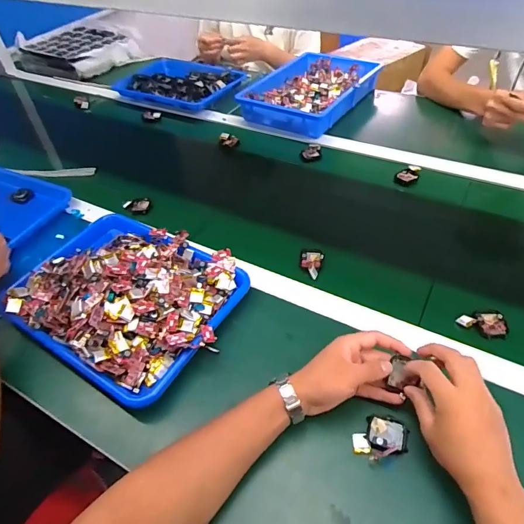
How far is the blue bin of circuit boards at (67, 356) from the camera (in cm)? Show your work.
Endpoints: (239, 268), (123, 407)
Physical span ≈ 27.2 cm
Span in pixels = √((239 − 123)² + (407 − 268)²) = 181 px
Focal length ≈ 400 px
Distance = focal length × physical span / span in pixels = 400 × 27.2 / 181 = 60.1 cm
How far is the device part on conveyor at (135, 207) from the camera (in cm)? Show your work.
Endpoints: (122, 208), (152, 205)
Physical span ≈ 6.0 cm
Span in pixels = √((152 − 122)² + (208 − 205)²) = 30 px
Distance = focal length × physical span / span in pixels = 400 × 6.0 / 30 = 80.0 cm
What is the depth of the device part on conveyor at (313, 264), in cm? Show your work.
Endpoints: (312, 249), (312, 280)
Physical span ≈ 5.1 cm
Span in pixels = 280 − 249 = 31 px
Distance = focal length × physical span / span in pixels = 400 × 5.1 / 31 = 65.8 cm
